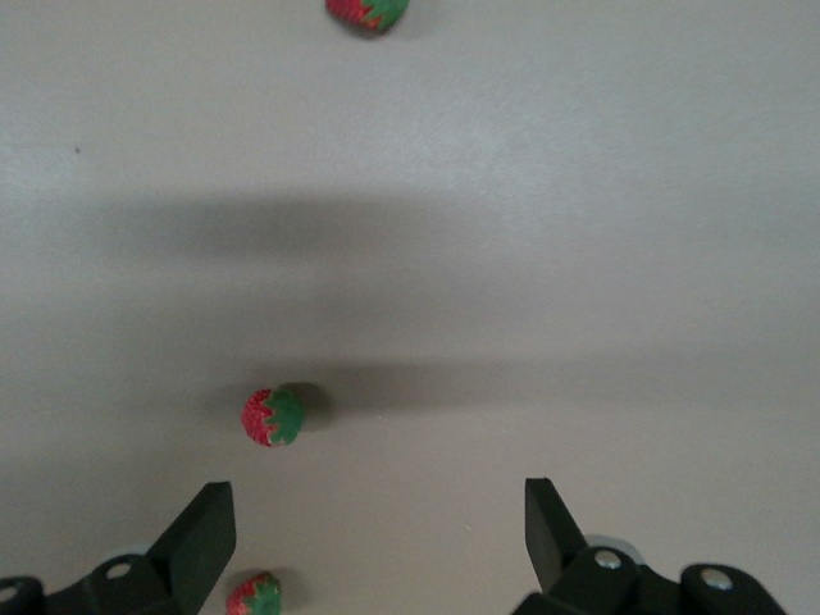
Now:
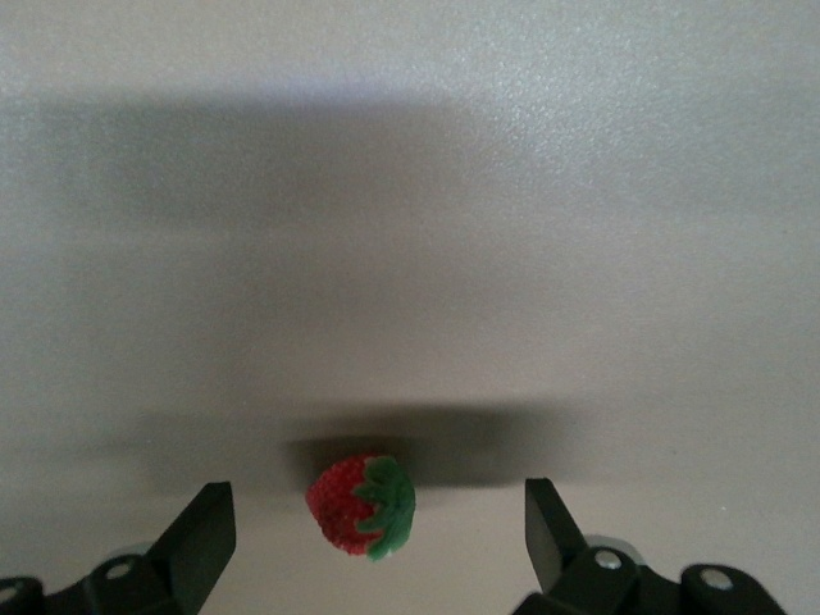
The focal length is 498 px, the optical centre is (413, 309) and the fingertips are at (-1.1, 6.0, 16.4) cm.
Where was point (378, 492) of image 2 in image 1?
[276, 403]
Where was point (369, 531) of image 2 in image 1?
[269, 425]
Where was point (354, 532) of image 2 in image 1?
[262, 428]
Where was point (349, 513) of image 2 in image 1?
[259, 417]
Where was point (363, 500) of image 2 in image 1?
[266, 407]
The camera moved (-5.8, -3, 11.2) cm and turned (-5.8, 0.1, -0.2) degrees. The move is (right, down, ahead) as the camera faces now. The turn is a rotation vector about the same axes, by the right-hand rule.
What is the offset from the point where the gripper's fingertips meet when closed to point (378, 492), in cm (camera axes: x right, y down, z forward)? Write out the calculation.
In image 1: (276, 403)
Lens distortion: small
Corrected for the turn = (276, 403) rotated by (5.8, -0.1, 0.2) degrees = (277, 351)
Parallax in y = 351 - 492 = -141 px
Pixels from centre = 351 - 309 = 42 px
Depth = (focal length × move down - pixels from centre × move ahead) / parallax = (498 × (-3) - 42 × 11.2) / (-141) = (-1494 - 470.4) / (-141) = -1964.4 / (-141) = 13.9 cm
Right of the camera = (x - centre x) × depth / focal length = (378 - 413) × 13.9 / 498 = -1.0 cm
Down from the camera = (y - centre y) × depth / focal length = (492 - 309) × 13.9 / 498 = 5.1 cm
Offset = (right, down, depth) - fingertips = (-1.0, 5.1, 13.9) - (-1.1, 6.0, 16.4) = (0.1, -0.9, -2.5) cm
Between the fingers? maybe
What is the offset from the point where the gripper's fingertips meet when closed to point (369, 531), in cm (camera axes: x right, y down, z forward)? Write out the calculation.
In image 1: (269, 425)
Lens distortion: small
Corrected for the turn = (269, 425) rotated by (5.8, -0.1, 0.2) degrees = (270, 372)
Parallax in y = 372 - 531 = -159 px
Pixels from centre = 372 - 309 = 63 px
Depth = (focal length × move down - pixels from centre × move ahead) / parallax = (498 × (-3) - 63 × 11.2) / (-159) = (-1494 - 705.6) / (-159) = -2199.6 / (-159) = 13.8 cm
Right of the camera = (x - centre x) × depth / focal length = (369 - 413) × 13.8 / 498 = -1.2 cm
Down from the camera = (y - centre y) × depth / focal length = (531 - 309) × 13.8 / 498 = 6.2 cm
Offset = (right, down, depth) - fingertips = (-1.2, 6.2, 13.8) - (-1.1, 6.0, 16.4) = (-0.1, 0.2, -2.6) cm
Between the fingers? maybe
